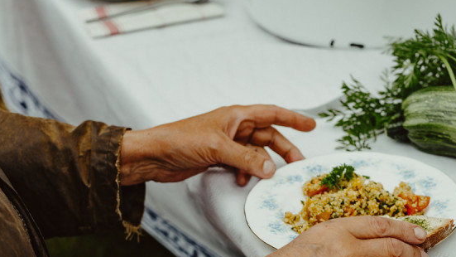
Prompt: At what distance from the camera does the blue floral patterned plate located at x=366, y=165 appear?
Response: approx. 1.064 m

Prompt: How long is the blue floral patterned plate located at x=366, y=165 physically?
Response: approx. 0.188 m

